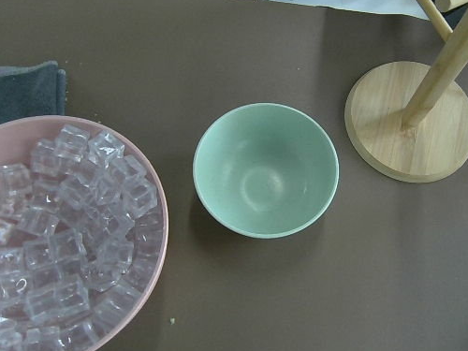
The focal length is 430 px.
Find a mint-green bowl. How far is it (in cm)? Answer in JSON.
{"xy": [265, 170], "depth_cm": 44.7}
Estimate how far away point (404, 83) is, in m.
0.502
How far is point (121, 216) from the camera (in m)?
0.361
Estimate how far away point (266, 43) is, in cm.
51.9
